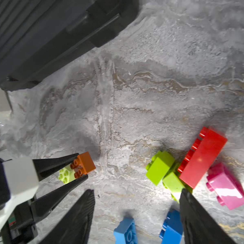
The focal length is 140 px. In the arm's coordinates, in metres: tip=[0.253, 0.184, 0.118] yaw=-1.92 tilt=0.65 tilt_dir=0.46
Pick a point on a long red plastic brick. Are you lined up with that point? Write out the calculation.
Long red plastic brick: at (202, 156)
Going straight down, the gripper lands at: (172, 160)
Error right in the picture: about 0.035 m
Error up in the picture: about 0.013 m
Picture right, in the arm's axes = (cos(yaw), sin(yaw)) = (cos(-1.92), sin(-1.92)) = (-0.342, -0.940)
Picture up, in the arm's axes = (-sin(yaw), cos(yaw)) = (0.940, -0.342)
Move = error right * picture right + error up * picture up = 0.035 * (-0.342, -0.940) + 0.013 * (0.940, -0.342) = (0.000, -0.037) m
Target = tip + move = (0.253, 0.184) + (0.000, -0.037) = (0.253, 0.147) m
Distance to move = sqrt(0.000^2 + (-0.037)^2) = 0.037 m
Lined up (within 0.02 m)? 0.037 >= 0.02, so no
